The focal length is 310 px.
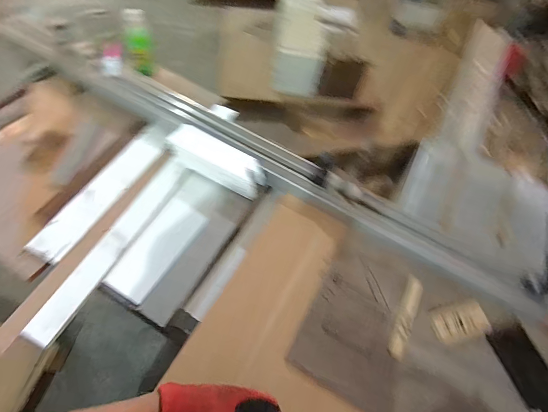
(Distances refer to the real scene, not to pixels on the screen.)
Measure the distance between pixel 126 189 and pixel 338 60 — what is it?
5.374 ft

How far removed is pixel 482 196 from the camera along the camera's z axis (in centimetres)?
92.0

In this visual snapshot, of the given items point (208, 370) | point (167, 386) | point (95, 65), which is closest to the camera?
point (167, 386)

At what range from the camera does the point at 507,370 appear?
66.8cm

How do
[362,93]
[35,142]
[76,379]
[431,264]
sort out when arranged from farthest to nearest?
[362,93] > [76,379] > [35,142] > [431,264]

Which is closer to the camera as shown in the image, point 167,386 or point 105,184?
point 167,386

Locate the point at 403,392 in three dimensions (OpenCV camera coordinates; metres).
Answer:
(0.251, 0.361, 0.623)

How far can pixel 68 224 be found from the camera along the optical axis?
29.24 inches

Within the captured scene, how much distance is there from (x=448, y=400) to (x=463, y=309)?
0.19m

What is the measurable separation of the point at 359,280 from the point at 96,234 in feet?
2.06

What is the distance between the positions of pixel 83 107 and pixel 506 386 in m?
1.26

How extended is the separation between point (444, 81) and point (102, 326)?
2453mm

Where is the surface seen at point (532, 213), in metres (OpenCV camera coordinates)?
(0.760, 0.021, 0.943)

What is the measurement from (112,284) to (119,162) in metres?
0.33

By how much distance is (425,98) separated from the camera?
2.17 meters

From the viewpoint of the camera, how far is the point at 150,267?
2.416 feet

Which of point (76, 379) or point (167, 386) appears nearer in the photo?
point (167, 386)

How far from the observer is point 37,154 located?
2.685ft

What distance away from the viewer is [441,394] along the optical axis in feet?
2.09

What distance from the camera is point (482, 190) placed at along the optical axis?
93.4cm

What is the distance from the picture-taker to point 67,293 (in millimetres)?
660

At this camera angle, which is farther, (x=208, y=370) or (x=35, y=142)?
(x=35, y=142)

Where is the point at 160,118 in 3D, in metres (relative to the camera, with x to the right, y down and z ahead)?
(-0.320, -0.246, 0.866)
